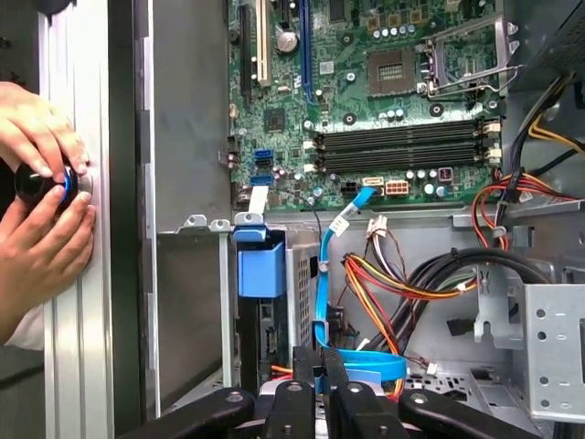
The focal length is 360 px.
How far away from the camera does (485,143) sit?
0.28m

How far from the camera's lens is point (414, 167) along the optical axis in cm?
31.5

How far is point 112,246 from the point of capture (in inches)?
8.37

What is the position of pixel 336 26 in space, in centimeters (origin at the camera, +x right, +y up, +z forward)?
(4.2, 18.6, 33.9)

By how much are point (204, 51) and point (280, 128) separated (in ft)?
0.32

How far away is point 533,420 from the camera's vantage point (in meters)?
0.24

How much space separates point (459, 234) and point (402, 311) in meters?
0.10

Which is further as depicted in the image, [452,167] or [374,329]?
[374,329]

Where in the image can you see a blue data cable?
(322, 274)

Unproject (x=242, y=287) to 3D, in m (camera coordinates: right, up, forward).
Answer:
(-0.029, -0.036, 0.206)

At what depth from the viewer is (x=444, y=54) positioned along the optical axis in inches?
12.27

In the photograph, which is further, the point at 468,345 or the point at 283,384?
the point at 468,345

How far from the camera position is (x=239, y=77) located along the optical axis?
36.2 centimetres

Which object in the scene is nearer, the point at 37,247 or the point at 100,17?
the point at 37,247

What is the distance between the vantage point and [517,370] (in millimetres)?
284

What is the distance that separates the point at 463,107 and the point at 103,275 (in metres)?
0.42

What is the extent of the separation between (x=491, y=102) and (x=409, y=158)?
0.08 meters

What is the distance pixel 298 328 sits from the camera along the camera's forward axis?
0.22 metres
